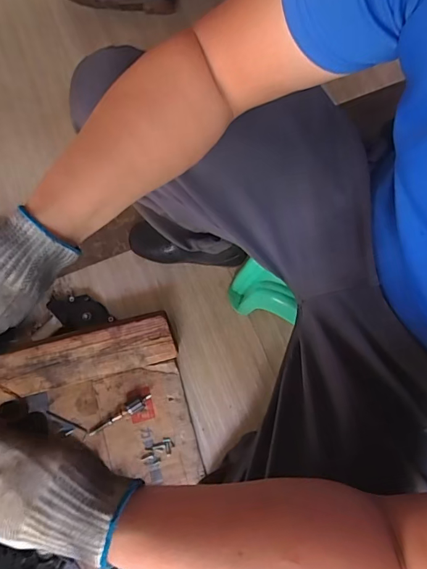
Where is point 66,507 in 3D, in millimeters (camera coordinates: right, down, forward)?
(-90, 138, 245)

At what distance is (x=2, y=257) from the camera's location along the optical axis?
11.26 inches

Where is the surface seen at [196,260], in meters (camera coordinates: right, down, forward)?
(-0.034, -0.048, 0.804)

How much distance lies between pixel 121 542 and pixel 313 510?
140 millimetres

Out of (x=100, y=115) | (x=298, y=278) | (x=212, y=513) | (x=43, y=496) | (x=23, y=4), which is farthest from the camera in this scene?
(x=23, y=4)

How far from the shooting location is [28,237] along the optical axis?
29.4 centimetres

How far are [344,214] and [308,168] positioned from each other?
67 millimetres

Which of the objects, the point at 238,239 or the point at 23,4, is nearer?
the point at 238,239

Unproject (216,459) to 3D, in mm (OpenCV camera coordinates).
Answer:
(5, 338, 770)

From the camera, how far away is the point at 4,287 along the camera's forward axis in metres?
0.28

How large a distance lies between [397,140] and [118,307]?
0.64 metres

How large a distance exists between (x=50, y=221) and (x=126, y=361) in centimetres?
49.7

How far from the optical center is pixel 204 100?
34.4 cm

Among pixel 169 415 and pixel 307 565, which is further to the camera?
pixel 169 415

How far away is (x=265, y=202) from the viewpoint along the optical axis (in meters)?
0.47

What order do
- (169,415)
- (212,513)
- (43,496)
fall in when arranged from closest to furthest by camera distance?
(43,496) < (212,513) < (169,415)

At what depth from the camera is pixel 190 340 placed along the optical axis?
813 millimetres

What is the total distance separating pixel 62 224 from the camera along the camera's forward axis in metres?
0.31

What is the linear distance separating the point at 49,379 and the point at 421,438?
629 mm

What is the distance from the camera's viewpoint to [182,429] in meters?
0.78

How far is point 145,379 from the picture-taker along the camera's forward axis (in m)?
0.80

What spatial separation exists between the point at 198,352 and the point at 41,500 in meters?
0.57
